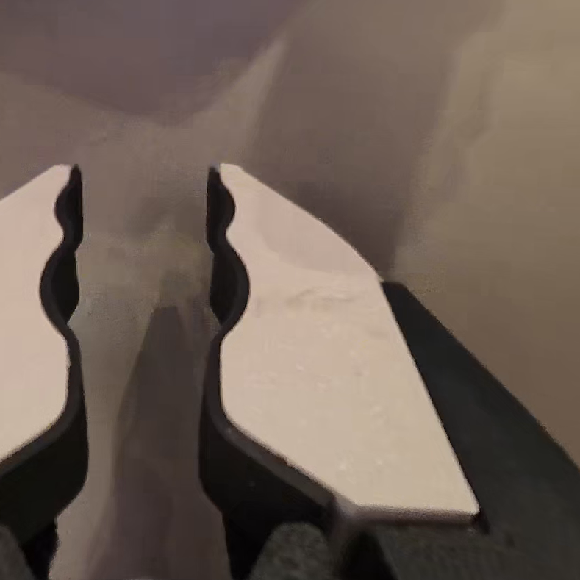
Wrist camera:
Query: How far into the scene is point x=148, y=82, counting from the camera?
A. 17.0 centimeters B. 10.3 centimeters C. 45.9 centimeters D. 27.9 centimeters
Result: A
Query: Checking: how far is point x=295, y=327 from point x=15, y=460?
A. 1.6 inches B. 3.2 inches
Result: A
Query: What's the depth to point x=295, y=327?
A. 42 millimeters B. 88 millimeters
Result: B
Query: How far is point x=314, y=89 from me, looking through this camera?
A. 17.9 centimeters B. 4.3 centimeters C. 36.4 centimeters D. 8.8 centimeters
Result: A
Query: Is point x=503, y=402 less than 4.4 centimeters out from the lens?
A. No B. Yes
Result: A
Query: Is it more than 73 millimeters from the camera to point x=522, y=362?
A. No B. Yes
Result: B
